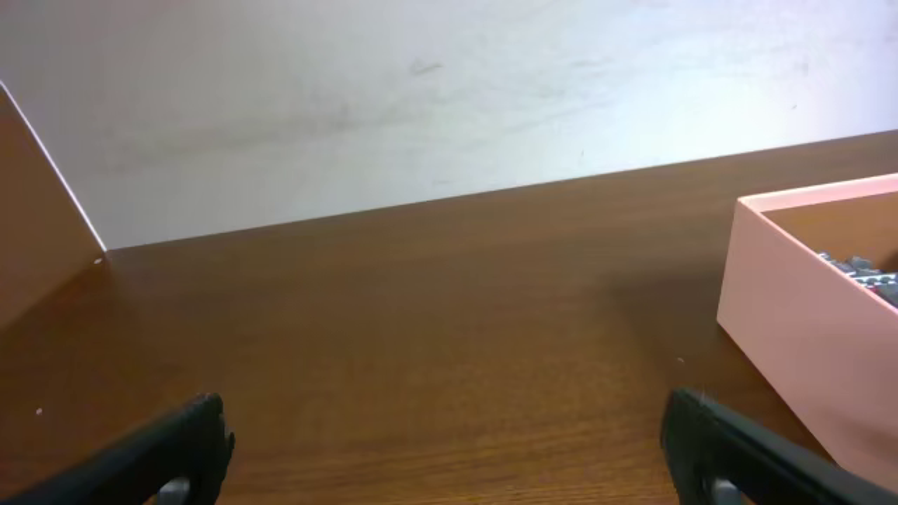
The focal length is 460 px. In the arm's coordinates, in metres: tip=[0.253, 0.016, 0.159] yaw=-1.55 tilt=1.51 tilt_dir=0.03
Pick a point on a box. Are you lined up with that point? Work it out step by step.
Box: pixel (808, 323)
Spot straight below the gripper: below the image
Error right in the image ≈ 0.173 m
Error up in the image ≈ 0.121 m
Image right, in the arm's axes = (cos(yaw), sin(yaw)) = (cos(-1.55), sin(-1.55)) = (0.021, -1.000)
Image up, in the arm's axes = (-sin(yaw), cos(yaw)) = (1.000, 0.021)
Move = error right × image right + error up × image up = 0.173 × (0.021, -1.000) + 0.121 × (1.000, 0.021) = (0.125, -0.170) m
Target = tip + move = (0.253, 0.016) + (0.125, -0.170) = (0.378, -0.154) m
Length of the move = √(0.125² + (-0.170)²) = 0.211 m
Lined up (within 0.02 m)? 0.211 ≥ 0.02, so no
